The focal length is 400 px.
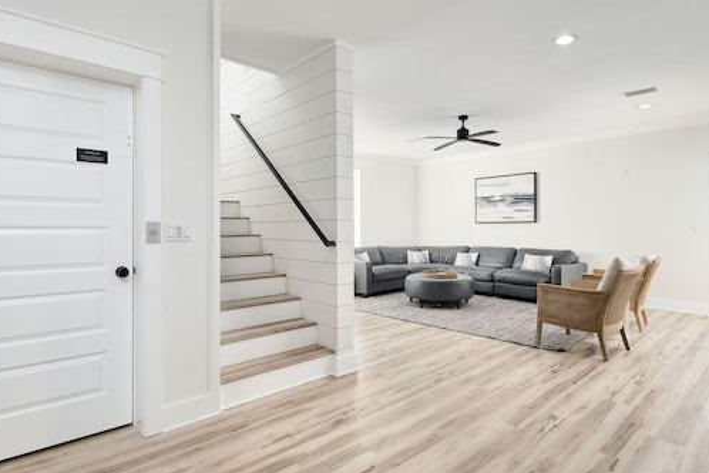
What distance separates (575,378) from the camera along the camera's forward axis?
10.8ft

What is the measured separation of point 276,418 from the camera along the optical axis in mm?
2612

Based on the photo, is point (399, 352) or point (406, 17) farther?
point (399, 352)

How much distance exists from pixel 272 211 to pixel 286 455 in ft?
7.85

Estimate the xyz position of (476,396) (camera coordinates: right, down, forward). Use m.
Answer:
(0.89, 1.17, 2.95)

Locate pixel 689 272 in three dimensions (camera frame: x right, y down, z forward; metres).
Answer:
(4.74, 0.51, 5.72)

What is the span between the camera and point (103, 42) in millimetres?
2210

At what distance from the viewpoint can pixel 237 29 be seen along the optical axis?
320 centimetres

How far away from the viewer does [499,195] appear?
7.95 meters

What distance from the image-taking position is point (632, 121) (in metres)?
5.95

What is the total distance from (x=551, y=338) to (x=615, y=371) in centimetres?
92

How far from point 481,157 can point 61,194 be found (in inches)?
291

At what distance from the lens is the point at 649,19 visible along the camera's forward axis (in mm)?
3007

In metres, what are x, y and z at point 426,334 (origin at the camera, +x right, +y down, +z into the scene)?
(0.83, 1.12, 4.66)

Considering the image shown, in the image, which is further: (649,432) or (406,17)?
(406,17)

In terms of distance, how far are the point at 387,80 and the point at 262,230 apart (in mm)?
2074

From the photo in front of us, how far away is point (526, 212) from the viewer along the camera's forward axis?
7.59 metres

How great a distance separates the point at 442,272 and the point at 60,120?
5.08 m

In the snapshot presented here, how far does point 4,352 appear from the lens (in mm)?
2088

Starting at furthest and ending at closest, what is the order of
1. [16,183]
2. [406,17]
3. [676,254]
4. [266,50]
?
[676,254], [266,50], [406,17], [16,183]

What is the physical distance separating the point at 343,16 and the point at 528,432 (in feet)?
10.1

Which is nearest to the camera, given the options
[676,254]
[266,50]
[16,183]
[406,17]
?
[16,183]

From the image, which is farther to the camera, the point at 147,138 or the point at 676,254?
the point at 676,254
